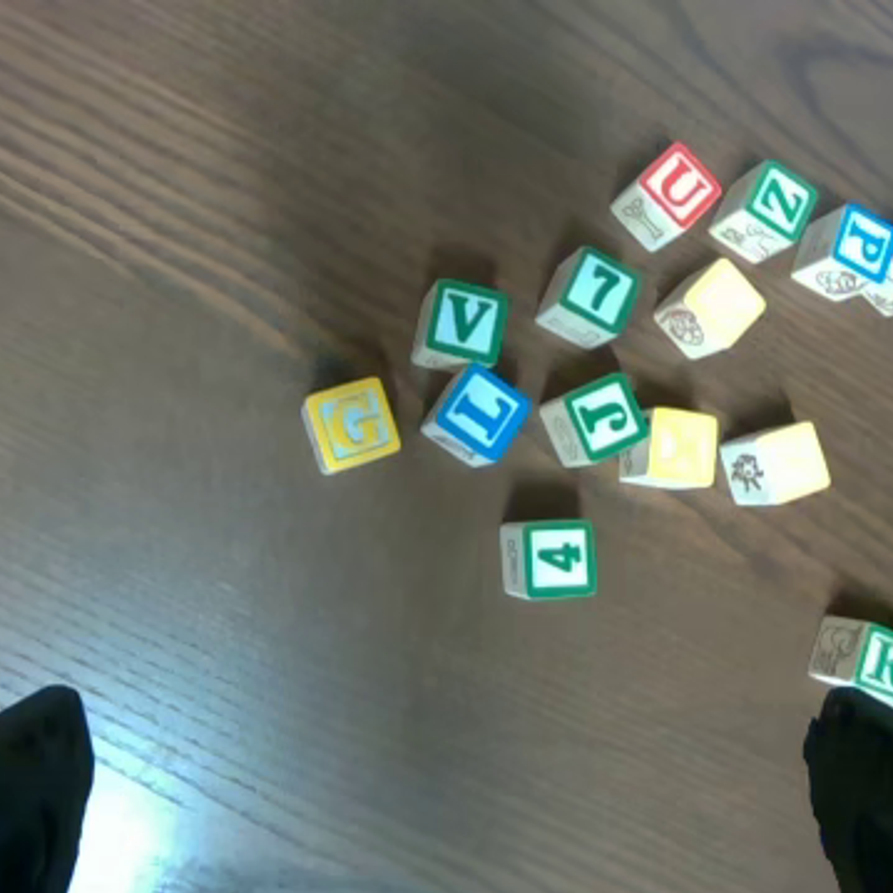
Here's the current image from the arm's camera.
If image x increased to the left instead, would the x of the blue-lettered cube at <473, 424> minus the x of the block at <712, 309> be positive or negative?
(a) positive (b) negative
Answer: (a) positive
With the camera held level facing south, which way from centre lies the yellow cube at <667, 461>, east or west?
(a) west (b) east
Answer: (a) west
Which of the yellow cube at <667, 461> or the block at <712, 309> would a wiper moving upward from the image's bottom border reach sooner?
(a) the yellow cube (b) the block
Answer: (a) the yellow cube
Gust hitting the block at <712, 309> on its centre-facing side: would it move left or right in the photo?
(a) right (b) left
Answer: (a) right
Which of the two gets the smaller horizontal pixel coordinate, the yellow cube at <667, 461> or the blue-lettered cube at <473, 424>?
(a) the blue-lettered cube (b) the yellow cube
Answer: (a) the blue-lettered cube
